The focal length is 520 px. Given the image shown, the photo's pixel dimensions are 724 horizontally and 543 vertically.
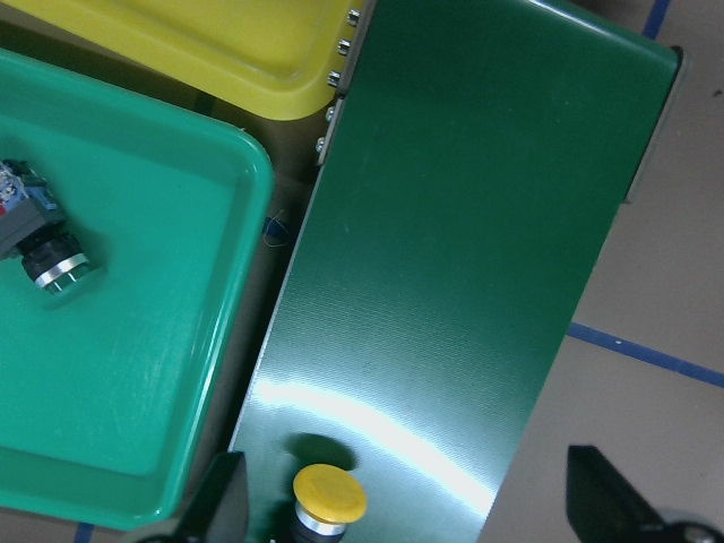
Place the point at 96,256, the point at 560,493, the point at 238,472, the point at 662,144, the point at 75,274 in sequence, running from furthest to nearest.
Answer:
1. the point at 560,493
2. the point at 662,144
3. the point at 96,256
4. the point at 75,274
5. the point at 238,472

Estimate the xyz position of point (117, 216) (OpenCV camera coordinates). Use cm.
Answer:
(-14.6, -3.0, 30.3)

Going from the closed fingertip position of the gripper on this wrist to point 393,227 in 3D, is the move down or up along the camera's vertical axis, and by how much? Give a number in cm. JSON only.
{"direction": "up", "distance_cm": 8.0}

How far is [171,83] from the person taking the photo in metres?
0.292

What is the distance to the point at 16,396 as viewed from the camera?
31.7 centimetres

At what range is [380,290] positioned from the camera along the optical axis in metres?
0.263

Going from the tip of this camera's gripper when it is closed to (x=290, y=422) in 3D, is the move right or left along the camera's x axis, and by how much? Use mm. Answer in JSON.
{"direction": "left", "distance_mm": 51}

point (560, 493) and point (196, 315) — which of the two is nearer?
point (196, 315)

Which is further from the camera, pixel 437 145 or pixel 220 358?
pixel 220 358

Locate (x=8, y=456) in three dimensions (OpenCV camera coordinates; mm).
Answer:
(-222, 116, 320)

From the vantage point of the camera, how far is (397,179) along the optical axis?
0.828ft

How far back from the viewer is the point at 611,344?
1.197ft

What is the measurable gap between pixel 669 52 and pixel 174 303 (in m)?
0.301

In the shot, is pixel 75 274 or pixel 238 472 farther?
pixel 75 274

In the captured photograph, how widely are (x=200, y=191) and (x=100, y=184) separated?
5.6cm

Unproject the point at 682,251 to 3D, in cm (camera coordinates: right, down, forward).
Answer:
(21.6, -1.1, 35.8)

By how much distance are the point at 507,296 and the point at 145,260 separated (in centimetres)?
20.9

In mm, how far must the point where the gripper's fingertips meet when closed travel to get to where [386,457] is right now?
131

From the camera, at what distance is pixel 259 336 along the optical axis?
1.084 ft

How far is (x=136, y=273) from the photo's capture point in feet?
1.020

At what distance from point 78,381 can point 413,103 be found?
0.848 ft

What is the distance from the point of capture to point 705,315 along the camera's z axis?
1.218ft

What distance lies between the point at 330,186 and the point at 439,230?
0.058 m

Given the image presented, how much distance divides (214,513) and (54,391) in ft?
0.852

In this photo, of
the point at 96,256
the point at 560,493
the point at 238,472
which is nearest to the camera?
the point at 238,472

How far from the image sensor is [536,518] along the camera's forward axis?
389 mm

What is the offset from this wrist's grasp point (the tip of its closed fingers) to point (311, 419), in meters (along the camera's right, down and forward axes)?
(-0.040, 0.019, 0.114)
